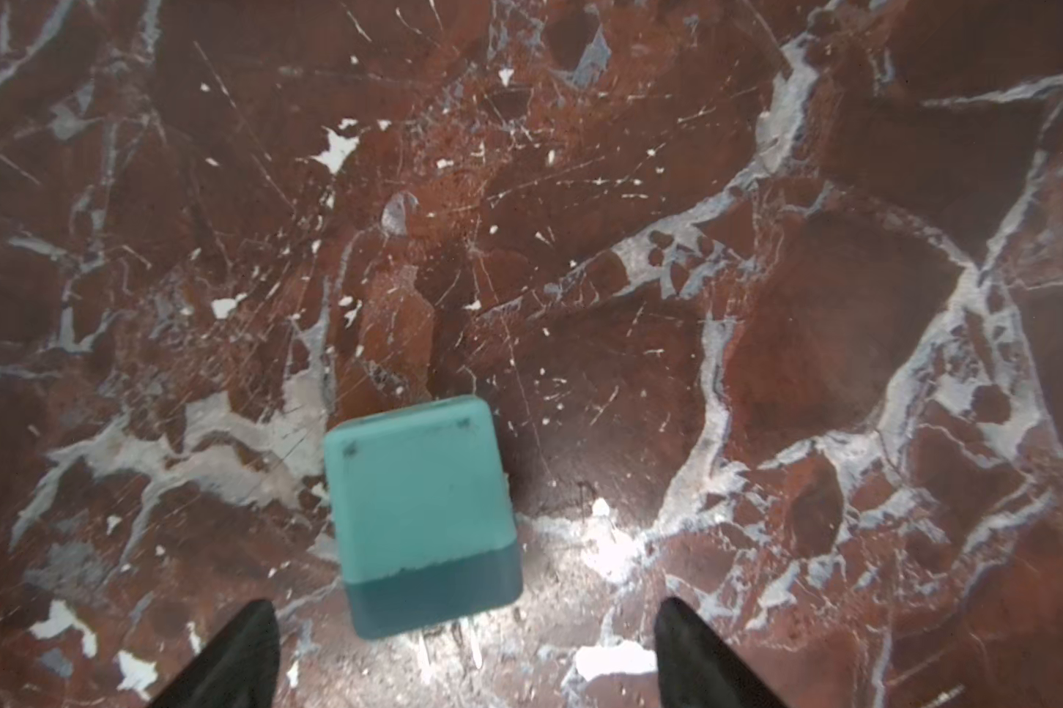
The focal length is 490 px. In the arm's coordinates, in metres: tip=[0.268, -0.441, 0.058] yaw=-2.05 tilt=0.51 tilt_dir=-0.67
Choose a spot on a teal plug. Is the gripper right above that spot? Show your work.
Teal plug: pixel (422, 519)
Going straight down, the gripper lands at: (455, 592)
Error right in the picture ≈ -0.008 m
Error up in the picture ≈ 0.015 m
Picture right, in the arm's axes = (cos(yaw), sin(yaw)) = (cos(-2.05), sin(-2.05)) = (-0.461, -0.887)
Picture up, in the arm's axes = (-sin(yaw), cos(yaw)) = (0.887, -0.461)
Move = error right · picture right + error up · picture up = -0.008 · (-0.461, -0.887) + 0.015 · (0.887, -0.461) = (0.017, 0.000) m
Target = tip + move = (0.268, -0.441) + (0.017, 0.000) = (0.285, -0.441) m
Distance to move = √(0.017² + 0.000²) = 0.017 m
Lined up (within 0.02 m)? 0.017 < 0.02, so yes
